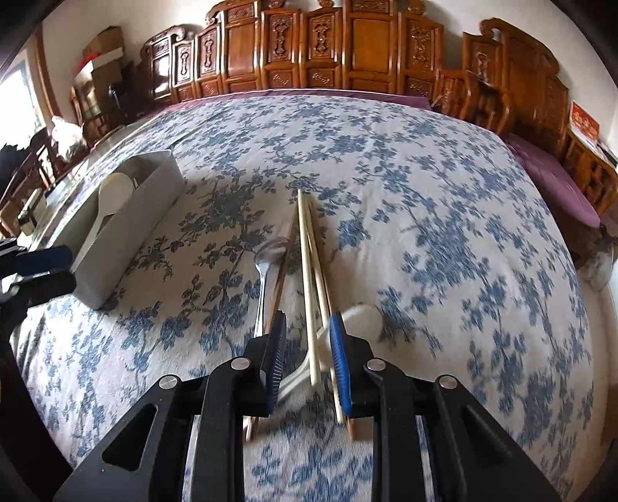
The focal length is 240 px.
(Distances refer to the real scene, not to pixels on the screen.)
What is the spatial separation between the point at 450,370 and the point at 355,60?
1258 mm

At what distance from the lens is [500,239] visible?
0.646 feet

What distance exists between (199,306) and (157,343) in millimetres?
50

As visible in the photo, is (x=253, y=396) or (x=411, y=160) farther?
(x=411, y=160)

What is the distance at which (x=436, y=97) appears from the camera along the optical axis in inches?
30.59

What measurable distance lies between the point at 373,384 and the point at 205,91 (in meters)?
1.664

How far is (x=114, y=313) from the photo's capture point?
0.560 feet

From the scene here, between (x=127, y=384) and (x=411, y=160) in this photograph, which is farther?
(x=411, y=160)

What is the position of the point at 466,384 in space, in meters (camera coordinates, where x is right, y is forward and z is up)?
(0.112, 0.123, -0.087)

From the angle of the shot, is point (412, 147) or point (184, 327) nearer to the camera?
point (184, 327)

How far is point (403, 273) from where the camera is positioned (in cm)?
18.2

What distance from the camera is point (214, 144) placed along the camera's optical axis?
0.355 m

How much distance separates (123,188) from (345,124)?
37.2cm

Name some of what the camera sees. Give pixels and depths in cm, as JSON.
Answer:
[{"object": "white spoon", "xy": [359, 321], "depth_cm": 15.2}, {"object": "chopsticks", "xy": [305, 247], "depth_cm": 19.4}, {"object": "tablecloth", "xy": [444, 185], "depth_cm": 25.2}, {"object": "metal spoon", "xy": [267, 255], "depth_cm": 19.4}]

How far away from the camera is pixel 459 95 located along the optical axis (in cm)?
49.9

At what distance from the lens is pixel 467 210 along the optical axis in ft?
0.734

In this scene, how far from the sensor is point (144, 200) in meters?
0.210

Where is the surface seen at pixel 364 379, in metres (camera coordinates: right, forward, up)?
(0.019, 0.072, -0.040)
